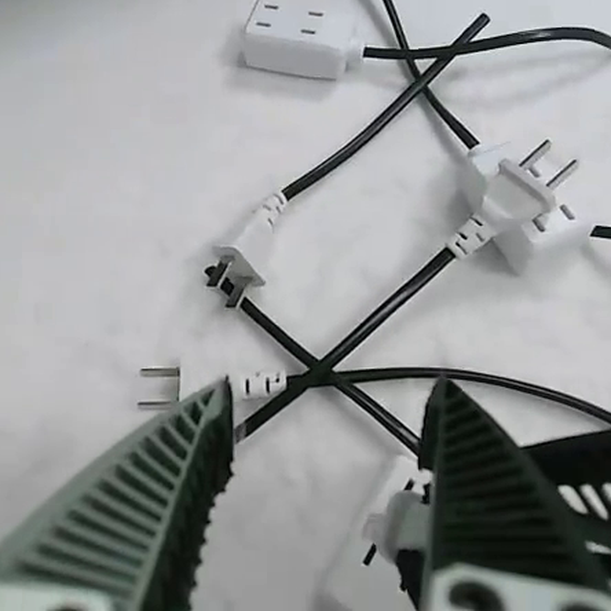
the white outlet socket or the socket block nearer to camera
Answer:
the socket block
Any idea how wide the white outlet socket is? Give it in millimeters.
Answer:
roughly 31 mm
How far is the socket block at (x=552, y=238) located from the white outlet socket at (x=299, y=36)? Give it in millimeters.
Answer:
roughly 147 mm
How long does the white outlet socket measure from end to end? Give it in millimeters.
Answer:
roughly 58 mm
